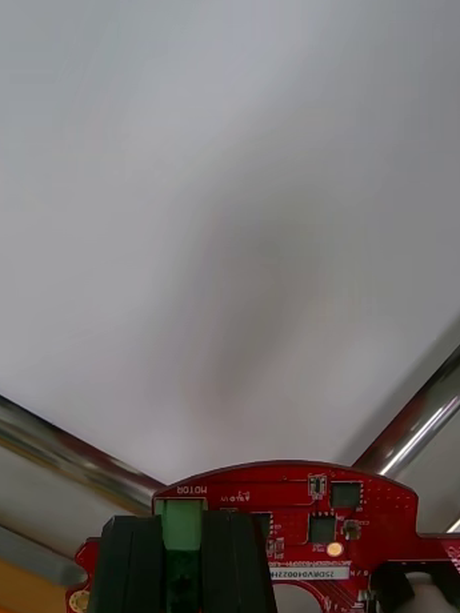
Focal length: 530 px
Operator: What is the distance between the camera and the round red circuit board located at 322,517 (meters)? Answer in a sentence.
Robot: The distance from the camera to the round red circuit board located at 322,517 is 0.118 meters.
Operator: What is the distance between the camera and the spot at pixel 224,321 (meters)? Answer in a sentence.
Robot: The distance from the camera to the spot at pixel 224,321 is 0.160 meters.
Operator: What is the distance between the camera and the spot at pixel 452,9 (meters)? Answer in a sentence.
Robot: The distance from the camera to the spot at pixel 452,9 is 0.138 meters.
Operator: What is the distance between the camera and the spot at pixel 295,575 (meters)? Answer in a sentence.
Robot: The distance from the camera to the spot at pixel 295,575 is 0.120 meters.
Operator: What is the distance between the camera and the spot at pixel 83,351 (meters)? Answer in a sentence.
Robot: The distance from the camera to the spot at pixel 83,351 is 0.157 meters.
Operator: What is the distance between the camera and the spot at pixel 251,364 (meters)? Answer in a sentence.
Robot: The distance from the camera to the spot at pixel 251,364 is 0.167 meters.
